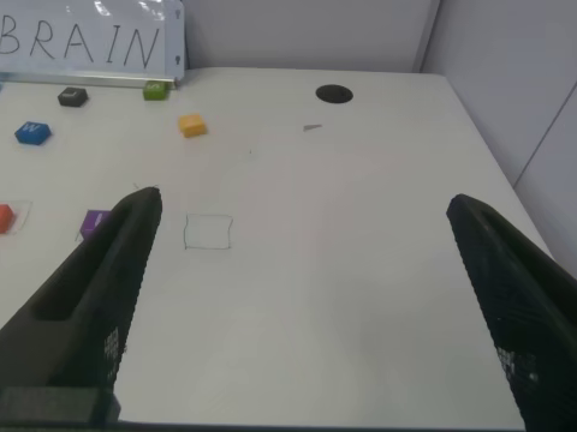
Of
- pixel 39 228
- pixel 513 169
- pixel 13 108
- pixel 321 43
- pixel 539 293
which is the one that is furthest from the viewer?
pixel 321 43

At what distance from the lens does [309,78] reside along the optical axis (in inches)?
25.84

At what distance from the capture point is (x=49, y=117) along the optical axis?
0.54 m

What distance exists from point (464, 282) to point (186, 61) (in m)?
0.56

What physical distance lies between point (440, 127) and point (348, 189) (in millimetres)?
204

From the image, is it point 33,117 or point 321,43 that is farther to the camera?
point 321,43

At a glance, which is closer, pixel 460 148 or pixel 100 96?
pixel 460 148

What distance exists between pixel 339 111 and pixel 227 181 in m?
0.23

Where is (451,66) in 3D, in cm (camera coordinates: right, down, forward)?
(27.2, -25.0, 66.2)

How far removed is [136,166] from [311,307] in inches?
11.20

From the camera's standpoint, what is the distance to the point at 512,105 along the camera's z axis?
51.6 cm

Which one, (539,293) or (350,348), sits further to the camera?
(350,348)

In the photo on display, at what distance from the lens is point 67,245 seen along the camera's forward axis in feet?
1.27

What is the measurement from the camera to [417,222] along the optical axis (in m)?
0.44

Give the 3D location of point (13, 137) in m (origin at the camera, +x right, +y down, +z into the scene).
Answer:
(-0.369, -0.106, 0.508)

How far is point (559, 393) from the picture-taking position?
7.4 centimetres

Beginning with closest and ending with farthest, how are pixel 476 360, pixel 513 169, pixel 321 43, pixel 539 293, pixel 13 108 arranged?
pixel 539 293
pixel 476 360
pixel 513 169
pixel 13 108
pixel 321 43

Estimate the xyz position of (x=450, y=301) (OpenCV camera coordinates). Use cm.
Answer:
(15.0, 8.0, 36.6)

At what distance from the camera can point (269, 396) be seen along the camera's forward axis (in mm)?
296

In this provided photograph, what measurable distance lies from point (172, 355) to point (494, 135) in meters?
0.50

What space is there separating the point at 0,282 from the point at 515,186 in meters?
0.59

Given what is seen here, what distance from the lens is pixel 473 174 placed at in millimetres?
501

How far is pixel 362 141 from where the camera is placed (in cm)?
54.0
